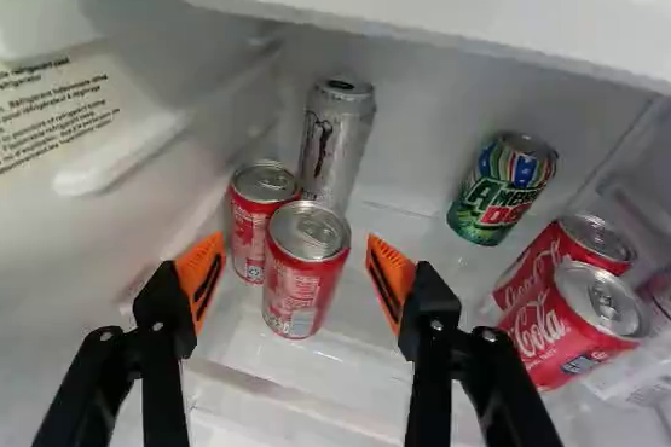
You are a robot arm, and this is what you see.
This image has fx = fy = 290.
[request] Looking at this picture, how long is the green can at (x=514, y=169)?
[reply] Lengthwise, the green can at (x=514, y=169) comes in at around 0.126 meters.
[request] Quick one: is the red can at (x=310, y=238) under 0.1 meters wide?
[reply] Yes
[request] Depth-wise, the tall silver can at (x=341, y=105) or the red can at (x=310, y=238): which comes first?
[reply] Looking at the tall silver can at (x=341, y=105) and the red can at (x=310, y=238), the camera sits closer to the red can.
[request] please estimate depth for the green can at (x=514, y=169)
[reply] The green can at (x=514, y=169) lies at roughly 0.281 meters from the camera.
